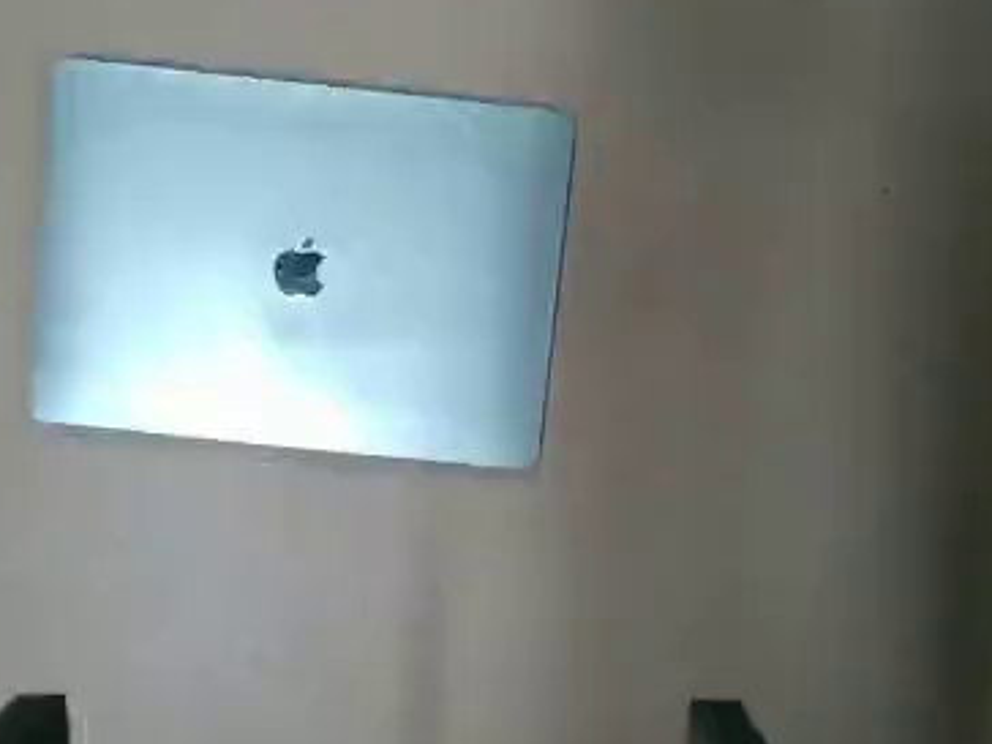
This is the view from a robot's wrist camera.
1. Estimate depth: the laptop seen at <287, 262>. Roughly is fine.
It's 62 centimetres away.
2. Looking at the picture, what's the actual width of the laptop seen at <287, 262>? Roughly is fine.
roughly 21 centimetres
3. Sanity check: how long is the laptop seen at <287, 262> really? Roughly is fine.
Roughly 31 centimetres at its longest.
